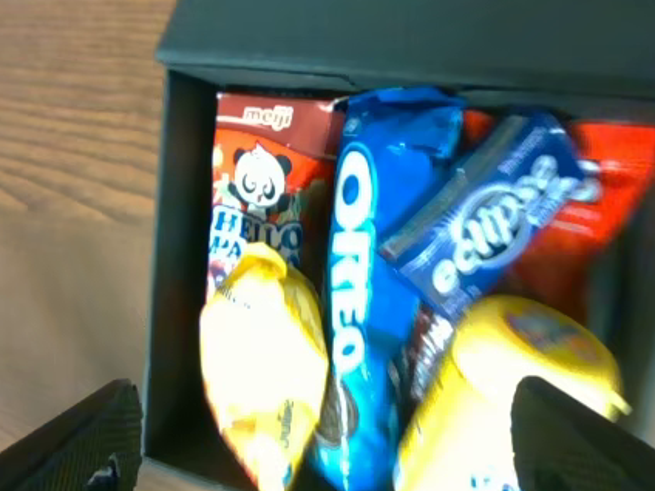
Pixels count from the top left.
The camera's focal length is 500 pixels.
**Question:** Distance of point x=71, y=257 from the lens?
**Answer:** I'd say 33.1 cm.

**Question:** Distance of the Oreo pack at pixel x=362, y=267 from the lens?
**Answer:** I'd say 19.1 cm.

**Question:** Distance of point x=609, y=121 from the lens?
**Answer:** I'd say 18.3 cm.

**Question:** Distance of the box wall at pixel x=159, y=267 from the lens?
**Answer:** I'd say 21.6 cm.

